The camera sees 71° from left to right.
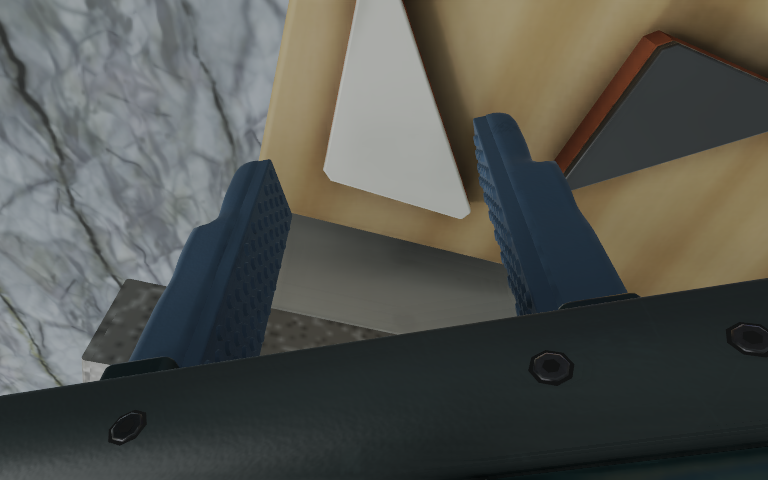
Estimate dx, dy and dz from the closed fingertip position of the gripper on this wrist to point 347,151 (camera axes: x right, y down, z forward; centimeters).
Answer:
(-1.1, -1.1, 3.9)

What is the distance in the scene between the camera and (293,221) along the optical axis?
26.4cm

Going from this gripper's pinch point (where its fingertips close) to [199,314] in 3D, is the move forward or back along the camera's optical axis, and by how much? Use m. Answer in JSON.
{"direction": "back", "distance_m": 0.051}

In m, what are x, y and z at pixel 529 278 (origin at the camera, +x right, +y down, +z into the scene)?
(0.024, 0.006, 0.090)

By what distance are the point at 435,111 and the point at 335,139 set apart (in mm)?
36

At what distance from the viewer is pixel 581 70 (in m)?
0.19

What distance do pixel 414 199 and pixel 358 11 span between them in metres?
0.07

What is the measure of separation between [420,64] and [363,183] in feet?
0.16

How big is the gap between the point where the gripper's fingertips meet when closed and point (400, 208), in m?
0.07

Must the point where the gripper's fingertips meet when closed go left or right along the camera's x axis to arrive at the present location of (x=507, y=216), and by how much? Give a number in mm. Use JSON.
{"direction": "right", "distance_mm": 26}

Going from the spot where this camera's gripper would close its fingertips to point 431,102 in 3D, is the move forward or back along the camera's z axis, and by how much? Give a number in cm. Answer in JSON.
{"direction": "forward", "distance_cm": 2.8}

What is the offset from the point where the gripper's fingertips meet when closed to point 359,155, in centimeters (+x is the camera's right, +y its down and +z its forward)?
(-0.7, -1.0, 4.0)

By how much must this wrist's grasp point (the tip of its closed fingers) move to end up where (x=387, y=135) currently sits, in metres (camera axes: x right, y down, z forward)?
(0.003, -0.016, 0.035)

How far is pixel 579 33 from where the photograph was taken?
18.1 cm

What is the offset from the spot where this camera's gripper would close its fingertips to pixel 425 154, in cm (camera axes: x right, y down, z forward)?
(1.7, -1.0, 4.0)

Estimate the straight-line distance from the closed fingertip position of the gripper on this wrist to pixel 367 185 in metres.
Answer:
0.05

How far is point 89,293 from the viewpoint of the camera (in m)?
1.37

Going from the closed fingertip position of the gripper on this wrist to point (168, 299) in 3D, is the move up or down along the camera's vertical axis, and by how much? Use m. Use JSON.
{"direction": "down", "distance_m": 0.032}

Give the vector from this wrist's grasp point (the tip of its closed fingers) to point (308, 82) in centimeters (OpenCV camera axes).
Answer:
(-2.5, -3.6, 3.9)

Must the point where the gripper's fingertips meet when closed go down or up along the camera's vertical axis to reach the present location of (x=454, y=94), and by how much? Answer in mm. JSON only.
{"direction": "up", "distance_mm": 32}
